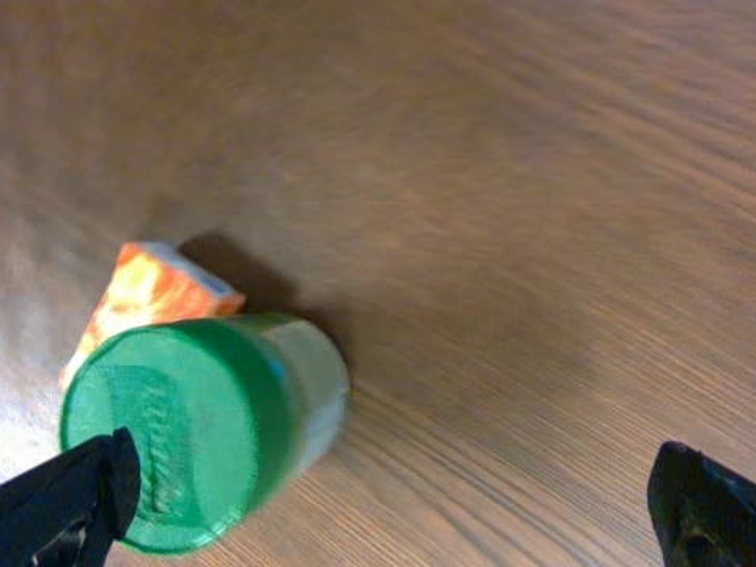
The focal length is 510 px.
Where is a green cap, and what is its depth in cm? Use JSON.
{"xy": [181, 380], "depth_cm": 14.3}
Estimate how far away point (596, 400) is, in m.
0.196
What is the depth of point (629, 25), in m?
0.197
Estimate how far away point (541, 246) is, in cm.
20.3
